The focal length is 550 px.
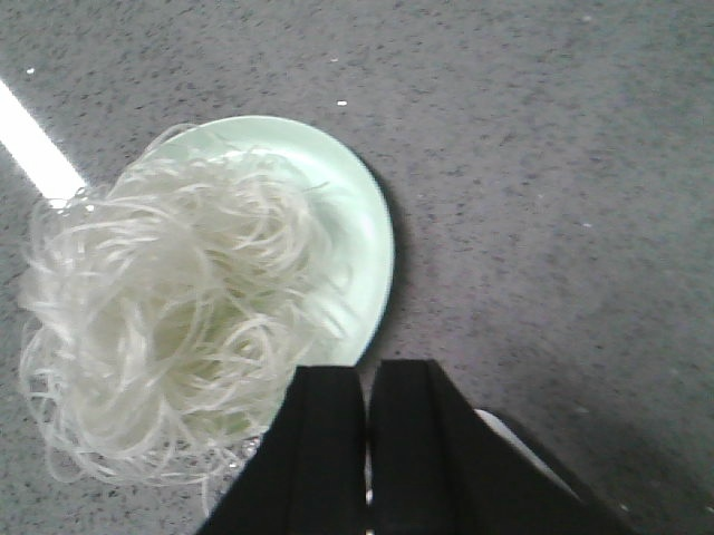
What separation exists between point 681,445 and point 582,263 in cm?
9.6

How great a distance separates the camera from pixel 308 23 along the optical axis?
1.206ft

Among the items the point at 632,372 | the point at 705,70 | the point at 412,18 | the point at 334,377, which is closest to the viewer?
the point at 334,377

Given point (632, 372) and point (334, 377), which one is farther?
point (632, 372)

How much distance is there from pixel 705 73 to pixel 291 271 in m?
0.258

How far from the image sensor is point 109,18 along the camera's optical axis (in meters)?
0.399

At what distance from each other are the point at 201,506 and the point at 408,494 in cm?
25.1

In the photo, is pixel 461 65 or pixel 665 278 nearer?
pixel 665 278

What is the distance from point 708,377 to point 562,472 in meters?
0.084

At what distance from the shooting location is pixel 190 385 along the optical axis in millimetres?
264

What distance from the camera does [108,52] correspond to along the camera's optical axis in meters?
0.390

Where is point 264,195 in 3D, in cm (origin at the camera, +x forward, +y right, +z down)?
(32.9, -5.3, -3.5)

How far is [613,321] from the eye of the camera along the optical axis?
0.281 meters

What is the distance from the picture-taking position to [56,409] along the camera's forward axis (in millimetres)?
319

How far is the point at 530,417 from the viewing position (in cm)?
27.4

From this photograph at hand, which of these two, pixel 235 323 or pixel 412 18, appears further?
pixel 412 18

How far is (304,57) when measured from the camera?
360mm

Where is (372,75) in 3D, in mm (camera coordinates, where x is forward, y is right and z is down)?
(347, 12, -113)

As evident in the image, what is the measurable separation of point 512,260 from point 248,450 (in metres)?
0.174

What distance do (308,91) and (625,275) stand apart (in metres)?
0.215

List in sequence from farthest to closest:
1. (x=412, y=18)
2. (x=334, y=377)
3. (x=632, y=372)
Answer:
(x=412, y=18) → (x=632, y=372) → (x=334, y=377)

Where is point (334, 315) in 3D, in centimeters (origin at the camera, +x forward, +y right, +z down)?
(30.2, -1.1, 3.4)

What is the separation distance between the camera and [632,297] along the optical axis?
11.13 inches
